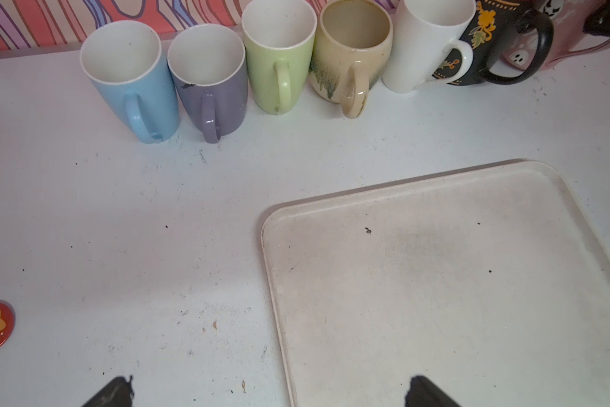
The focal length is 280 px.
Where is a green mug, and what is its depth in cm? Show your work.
Pixel: (279, 18)
Opposite edges: (246, 53), (311, 53)
Size in pixels = 311 - 246 = 65 px
Physical size: about 7.2 cm
Depth = focal length * physical size / size in pixels = 280 * 7.2 / 65 = 31.0 cm
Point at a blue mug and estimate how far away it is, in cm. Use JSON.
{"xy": [124, 64], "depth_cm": 32.8}
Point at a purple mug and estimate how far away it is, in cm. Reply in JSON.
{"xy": [206, 52], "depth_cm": 34.3}
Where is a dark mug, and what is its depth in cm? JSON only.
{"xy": [507, 15], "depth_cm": 32.2}
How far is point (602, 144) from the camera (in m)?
0.382
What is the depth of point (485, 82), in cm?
41.7
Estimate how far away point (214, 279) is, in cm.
31.9
